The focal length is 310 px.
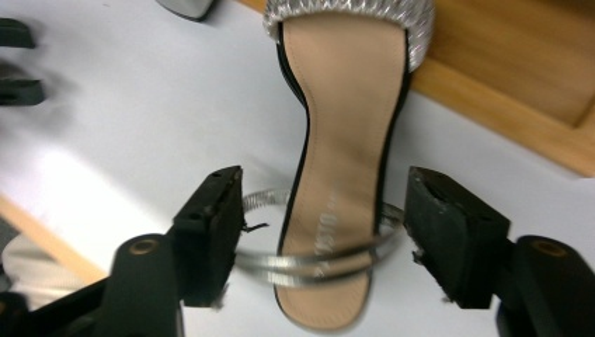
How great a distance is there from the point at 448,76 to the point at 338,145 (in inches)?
3.66

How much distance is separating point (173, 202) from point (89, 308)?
18.8 cm

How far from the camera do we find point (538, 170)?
19.0 centimetres

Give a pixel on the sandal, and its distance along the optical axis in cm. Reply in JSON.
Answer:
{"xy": [344, 174], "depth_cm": 16.2}

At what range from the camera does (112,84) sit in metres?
0.26

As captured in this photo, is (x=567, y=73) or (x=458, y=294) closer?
(x=458, y=294)

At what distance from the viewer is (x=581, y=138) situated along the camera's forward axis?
177 millimetres

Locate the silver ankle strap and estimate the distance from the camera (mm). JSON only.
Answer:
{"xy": [315, 264], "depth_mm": 150}

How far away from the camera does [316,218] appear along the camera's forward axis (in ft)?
0.53

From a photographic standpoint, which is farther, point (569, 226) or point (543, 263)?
point (569, 226)

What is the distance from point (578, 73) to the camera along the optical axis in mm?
183

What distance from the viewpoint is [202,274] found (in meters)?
0.07

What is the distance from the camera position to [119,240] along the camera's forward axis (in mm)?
251

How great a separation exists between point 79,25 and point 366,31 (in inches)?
10.35

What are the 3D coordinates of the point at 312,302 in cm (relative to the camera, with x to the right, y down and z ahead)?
(0.8, 7.0, 15.7)

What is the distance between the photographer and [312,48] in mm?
162

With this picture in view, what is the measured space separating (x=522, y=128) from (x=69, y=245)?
35.4 cm

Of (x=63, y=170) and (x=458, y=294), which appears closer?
(x=458, y=294)

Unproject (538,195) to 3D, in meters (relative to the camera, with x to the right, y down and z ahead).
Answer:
(0.151, 0.017, 0.189)
